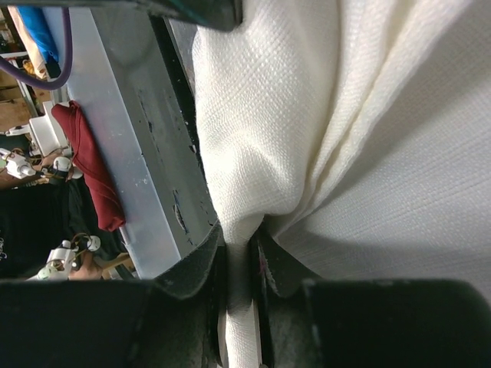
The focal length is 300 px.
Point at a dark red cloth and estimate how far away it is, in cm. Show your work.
Position in the image: (87, 159)
Edge pixels: (65, 106), (116, 228)
Size in the image = sqrt((116 - 65)**2 + (228 - 106)**2) = 132 px
True size ~ 25.0 cm
Distance = focal length * true size / size in the image = 300 * 25.0 / 132 = 56.8 cm
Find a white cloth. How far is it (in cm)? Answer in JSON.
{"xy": [345, 128], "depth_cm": 9.1}
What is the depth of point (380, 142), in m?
0.084
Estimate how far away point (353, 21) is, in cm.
7.9
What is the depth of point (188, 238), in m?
0.263
